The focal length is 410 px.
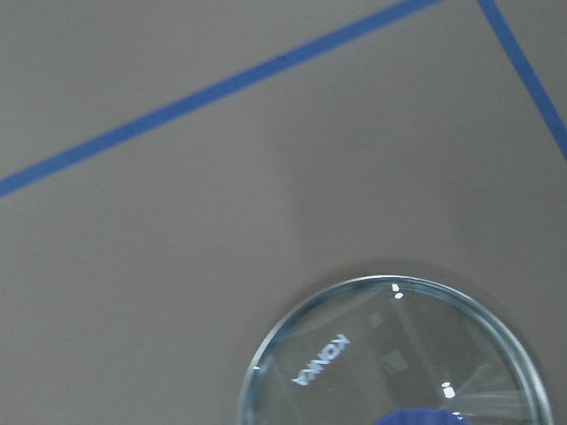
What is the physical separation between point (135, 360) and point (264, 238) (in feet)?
0.346

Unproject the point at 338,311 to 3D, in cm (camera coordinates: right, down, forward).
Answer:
(3.3, 5.8, 24.5)

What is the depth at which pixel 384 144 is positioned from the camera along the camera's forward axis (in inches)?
10.05

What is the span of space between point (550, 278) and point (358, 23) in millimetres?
197

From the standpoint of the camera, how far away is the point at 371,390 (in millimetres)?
241

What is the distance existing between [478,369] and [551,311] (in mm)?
57

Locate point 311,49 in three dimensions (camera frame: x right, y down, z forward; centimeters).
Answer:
(1.8, -10.5, 26.0)

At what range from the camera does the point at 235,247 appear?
0.250 meters

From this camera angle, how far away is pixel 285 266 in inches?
9.82

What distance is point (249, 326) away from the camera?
24.6 cm

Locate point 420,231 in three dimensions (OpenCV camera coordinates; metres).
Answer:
(0.083, 0.011, 0.251)

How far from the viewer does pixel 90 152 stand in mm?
255

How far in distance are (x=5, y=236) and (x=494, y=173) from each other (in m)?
0.302

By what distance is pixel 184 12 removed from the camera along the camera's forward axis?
0.262m

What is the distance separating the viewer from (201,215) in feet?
0.826

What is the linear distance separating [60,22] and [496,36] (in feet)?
0.913

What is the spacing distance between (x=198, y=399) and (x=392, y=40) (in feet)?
0.823

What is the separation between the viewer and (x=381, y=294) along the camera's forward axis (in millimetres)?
246
